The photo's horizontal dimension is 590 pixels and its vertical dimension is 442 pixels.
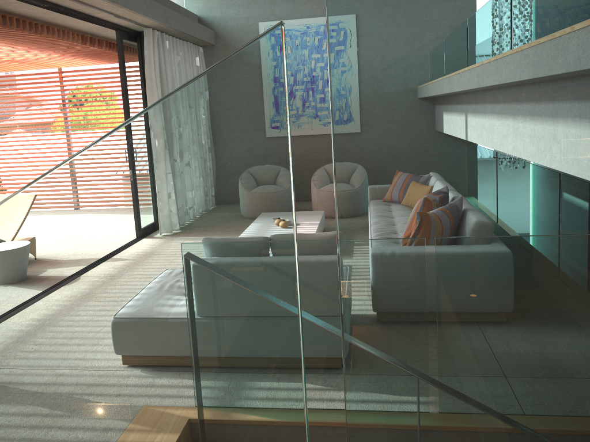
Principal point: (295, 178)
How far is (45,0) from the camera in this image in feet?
17.2

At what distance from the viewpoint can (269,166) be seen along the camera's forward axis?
542 mm

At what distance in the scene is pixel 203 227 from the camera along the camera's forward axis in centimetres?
56

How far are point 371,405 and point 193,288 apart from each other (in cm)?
24

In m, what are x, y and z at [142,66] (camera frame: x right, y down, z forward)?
(-2.24, -1.64, 7.47)

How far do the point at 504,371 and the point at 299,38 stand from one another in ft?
29.2

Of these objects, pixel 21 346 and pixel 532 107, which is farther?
pixel 21 346

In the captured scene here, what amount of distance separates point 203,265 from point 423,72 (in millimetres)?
314

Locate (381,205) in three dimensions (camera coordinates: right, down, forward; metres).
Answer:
(0.09, 0.03, 0.53)

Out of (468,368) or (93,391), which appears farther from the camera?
(93,391)

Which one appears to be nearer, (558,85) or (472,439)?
(558,85)

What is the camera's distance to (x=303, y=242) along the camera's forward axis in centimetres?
275

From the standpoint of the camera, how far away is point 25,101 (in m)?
10.0

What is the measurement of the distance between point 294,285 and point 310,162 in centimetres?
880

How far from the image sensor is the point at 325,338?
2.80 m

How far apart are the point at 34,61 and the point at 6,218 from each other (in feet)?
30.5

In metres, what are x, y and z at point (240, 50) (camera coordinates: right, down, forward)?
(-0.06, -0.13, 0.53)

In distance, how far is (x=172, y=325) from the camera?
1.92ft

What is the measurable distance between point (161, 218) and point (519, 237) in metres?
0.38

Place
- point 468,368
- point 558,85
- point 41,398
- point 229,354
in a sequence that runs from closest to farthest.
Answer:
point 558,85
point 468,368
point 229,354
point 41,398

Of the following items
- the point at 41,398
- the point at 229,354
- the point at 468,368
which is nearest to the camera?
the point at 468,368

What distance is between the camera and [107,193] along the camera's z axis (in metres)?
0.57

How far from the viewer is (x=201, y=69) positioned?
9.20 metres
